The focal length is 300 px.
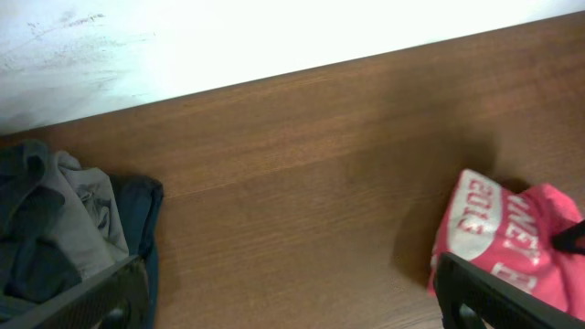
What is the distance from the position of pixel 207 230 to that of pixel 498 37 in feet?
1.90

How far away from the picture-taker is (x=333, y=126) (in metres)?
0.45

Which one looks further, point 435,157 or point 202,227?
point 435,157

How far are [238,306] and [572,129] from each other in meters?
0.59

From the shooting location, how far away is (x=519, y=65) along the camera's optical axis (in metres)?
0.50

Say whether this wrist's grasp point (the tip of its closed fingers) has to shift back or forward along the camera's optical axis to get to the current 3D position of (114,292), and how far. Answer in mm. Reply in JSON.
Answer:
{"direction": "back", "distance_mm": 17}

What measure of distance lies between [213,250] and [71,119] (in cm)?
28.0

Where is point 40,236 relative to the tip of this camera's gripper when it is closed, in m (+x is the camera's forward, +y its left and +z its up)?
(0.175, 0.232, -0.032)

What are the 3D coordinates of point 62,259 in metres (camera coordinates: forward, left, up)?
(0.283, 0.222, -0.090)

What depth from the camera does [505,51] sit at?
0.51m

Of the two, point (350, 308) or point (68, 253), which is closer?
point (68, 253)

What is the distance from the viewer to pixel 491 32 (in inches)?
20.26

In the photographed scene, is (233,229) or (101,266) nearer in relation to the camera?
(101,266)

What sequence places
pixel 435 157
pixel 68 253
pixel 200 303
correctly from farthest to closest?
pixel 435 157 > pixel 200 303 > pixel 68 253

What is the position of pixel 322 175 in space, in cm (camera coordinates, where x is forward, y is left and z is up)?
(42.9, -4.2, -1.5)

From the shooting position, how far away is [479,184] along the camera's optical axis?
0.40 metres

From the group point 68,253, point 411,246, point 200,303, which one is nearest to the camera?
point 68,253

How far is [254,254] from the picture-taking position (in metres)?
0.40

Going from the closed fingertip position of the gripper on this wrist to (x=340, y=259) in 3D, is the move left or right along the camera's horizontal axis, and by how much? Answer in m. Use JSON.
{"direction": "right", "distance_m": 0.065}

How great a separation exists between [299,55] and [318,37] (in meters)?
0.04

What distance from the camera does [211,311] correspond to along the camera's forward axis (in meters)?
0.38

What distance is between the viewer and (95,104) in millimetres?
406

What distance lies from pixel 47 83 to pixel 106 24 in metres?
0.12

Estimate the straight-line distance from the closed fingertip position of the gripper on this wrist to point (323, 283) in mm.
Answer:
325

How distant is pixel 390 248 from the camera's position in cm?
41.0

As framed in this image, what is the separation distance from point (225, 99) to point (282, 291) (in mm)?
286

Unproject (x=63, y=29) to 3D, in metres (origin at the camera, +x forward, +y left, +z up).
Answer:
(0.279, 0.219, 0.129)
